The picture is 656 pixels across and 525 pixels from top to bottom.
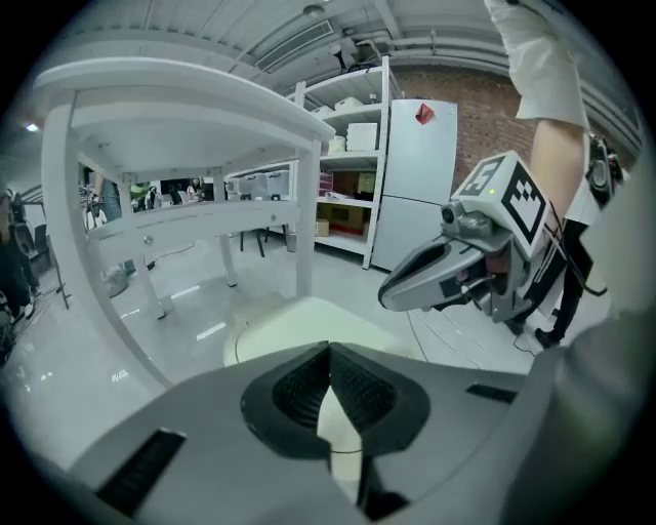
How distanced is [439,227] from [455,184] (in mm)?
822

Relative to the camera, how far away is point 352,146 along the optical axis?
1206 millimetres

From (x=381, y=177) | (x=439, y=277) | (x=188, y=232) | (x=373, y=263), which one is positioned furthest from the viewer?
(x=373, y=263)

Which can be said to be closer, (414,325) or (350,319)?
(350,319)

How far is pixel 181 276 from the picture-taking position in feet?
3.485

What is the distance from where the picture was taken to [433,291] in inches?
4.52

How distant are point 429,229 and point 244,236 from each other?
243.7cm

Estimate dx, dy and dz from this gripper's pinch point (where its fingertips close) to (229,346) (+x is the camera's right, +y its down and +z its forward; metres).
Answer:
(-0.156, 0.072, 0.087)

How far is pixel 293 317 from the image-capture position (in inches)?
10.35

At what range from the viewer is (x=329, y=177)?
1601 mm

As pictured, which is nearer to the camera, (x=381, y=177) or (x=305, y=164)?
(x=305, y=164)

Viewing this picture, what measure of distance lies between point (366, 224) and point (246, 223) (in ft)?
5.927

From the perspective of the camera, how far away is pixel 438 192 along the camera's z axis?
3.212 ft

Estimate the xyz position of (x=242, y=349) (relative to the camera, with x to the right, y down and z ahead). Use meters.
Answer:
(-0.121, 0.123, 0.191)

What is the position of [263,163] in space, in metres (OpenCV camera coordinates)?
(-0.231, -0.375, 0.494)

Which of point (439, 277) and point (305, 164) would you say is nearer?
point (439, 277)

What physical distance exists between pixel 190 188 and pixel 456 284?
5010 mm

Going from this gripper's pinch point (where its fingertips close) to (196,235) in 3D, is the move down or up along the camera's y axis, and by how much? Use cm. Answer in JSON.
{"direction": "up", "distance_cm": 10.5}

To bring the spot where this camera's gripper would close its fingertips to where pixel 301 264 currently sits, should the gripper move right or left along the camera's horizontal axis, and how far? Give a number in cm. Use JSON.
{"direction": "left", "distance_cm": 8.6}

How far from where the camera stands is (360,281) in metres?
1.280

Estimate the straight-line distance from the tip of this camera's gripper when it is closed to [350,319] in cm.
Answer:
17.2

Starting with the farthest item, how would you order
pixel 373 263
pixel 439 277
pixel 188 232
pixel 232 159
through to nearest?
pixel 373 263
pixel 232 159
pixel 188 232
pixel 439 277

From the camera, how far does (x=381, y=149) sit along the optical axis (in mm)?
1057

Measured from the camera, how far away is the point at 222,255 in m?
0.906

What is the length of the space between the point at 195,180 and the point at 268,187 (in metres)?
3.150

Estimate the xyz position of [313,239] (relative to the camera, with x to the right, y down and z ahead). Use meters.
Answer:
(-0.040, -0.076, 0.468)

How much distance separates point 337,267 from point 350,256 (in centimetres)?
33.8
